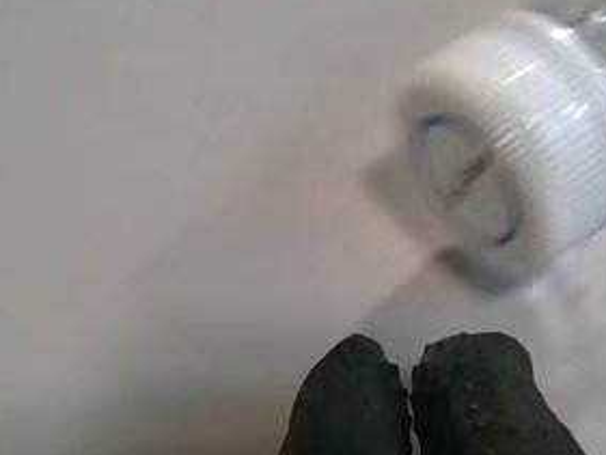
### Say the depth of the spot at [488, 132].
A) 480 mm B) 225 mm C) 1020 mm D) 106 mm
D) 106 mm

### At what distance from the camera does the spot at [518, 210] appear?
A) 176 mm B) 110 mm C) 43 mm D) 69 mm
B) 110 mm

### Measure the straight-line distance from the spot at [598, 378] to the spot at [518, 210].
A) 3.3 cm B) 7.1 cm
A) 3.3 cm

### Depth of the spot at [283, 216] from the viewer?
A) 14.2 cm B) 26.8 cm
A) 14.2 cm

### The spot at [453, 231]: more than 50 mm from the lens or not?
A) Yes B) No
A) Yes

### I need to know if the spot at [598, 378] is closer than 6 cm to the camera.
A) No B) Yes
A) No

